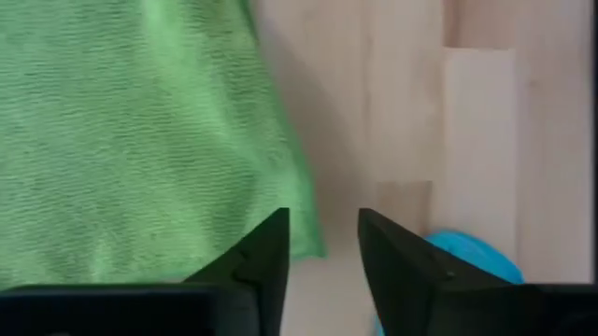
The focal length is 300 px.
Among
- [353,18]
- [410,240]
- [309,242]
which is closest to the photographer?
[410,240]

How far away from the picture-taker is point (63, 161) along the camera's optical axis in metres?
0.127

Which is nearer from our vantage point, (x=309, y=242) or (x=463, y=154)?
(x=309, y=242)

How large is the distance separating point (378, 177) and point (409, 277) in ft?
0.287

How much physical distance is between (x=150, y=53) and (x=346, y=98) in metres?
0.091

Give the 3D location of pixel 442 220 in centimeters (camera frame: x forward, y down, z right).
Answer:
(15.9, 2.6, 7.4)

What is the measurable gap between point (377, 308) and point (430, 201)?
0.086 meters

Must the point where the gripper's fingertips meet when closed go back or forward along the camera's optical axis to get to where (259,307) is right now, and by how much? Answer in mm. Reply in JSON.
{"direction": "back", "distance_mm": 52}

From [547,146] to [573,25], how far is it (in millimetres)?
70

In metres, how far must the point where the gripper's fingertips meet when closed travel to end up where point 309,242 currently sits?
0.022

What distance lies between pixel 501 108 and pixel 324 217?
0.373 ft

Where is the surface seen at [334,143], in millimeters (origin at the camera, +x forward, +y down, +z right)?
(148, -14, 17)

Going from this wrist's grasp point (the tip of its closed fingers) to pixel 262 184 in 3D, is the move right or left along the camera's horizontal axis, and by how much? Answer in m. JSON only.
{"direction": "left", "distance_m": 0.027}

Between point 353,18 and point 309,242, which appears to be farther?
point 353,18

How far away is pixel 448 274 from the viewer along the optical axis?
61 millimetres

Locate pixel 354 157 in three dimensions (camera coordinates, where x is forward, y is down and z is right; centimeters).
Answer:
(15.0, -0.7, 2.6)

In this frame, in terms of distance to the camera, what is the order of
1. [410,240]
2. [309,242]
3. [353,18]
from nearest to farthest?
[410,240] < [309,242] < [353,18]

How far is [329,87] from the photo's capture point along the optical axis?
0.481 ft

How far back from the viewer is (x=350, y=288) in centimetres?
15.1

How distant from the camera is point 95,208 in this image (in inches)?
5.11

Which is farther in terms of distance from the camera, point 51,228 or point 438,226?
point 438,226

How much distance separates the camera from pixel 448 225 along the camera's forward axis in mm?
159

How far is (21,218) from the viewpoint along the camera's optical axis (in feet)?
0.410

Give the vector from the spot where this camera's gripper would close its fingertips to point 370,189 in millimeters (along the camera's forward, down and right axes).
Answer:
(42, -10, 25)

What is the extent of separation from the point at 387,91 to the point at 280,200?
0.077 metres

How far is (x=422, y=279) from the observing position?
0.063 m

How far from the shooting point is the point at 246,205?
13.0 centimetres
